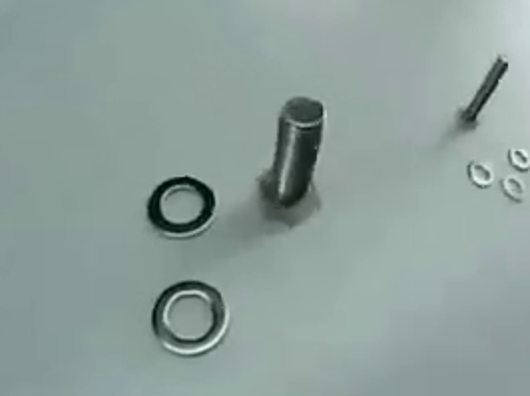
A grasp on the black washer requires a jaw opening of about 35 millimetres.
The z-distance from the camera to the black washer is 214 millimetres.
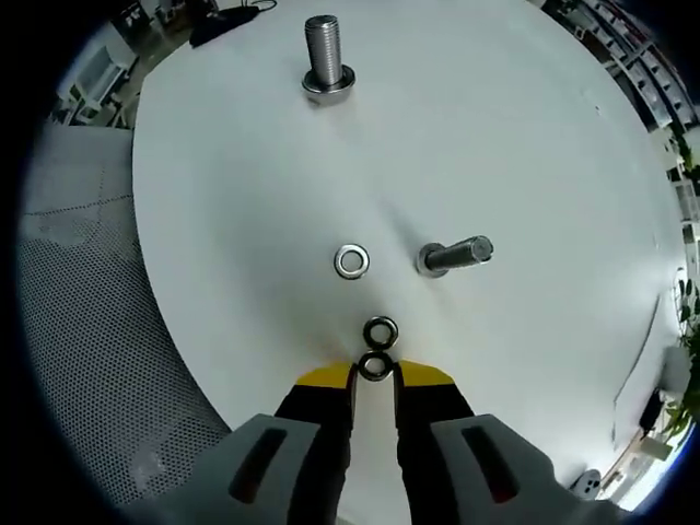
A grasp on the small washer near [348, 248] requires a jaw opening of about 19 millimetres.
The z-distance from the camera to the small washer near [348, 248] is 128 millimetres.
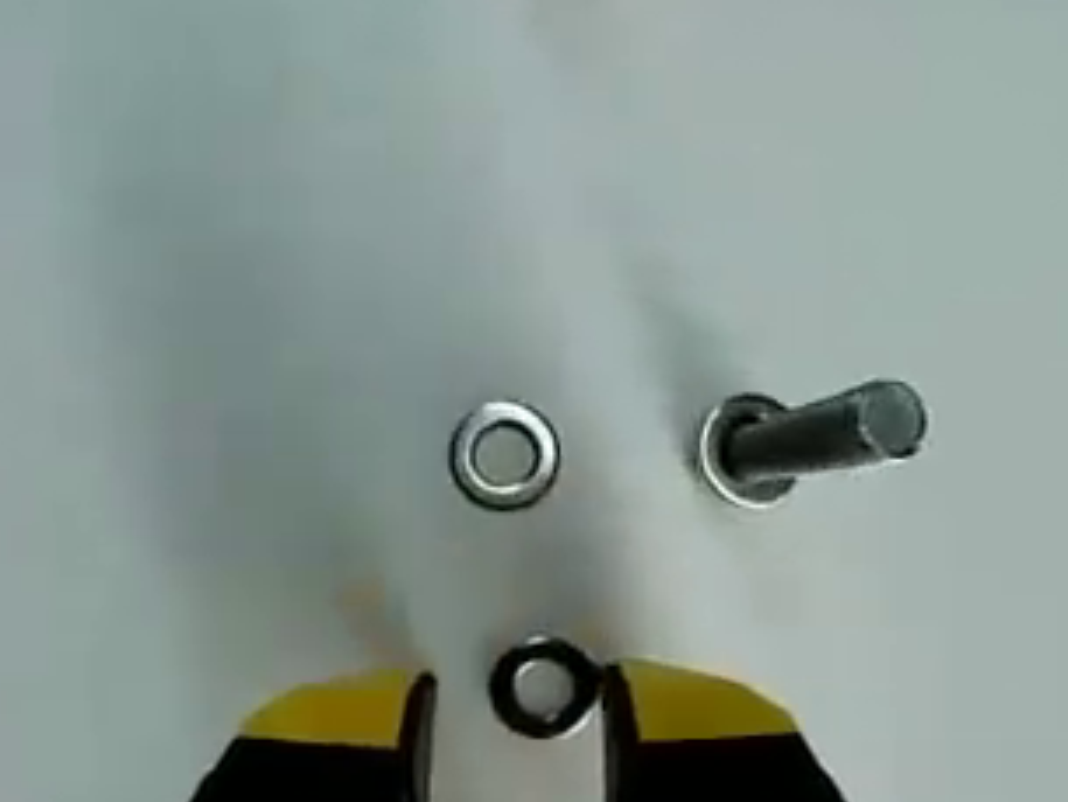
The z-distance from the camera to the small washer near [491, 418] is 128 millimetres.
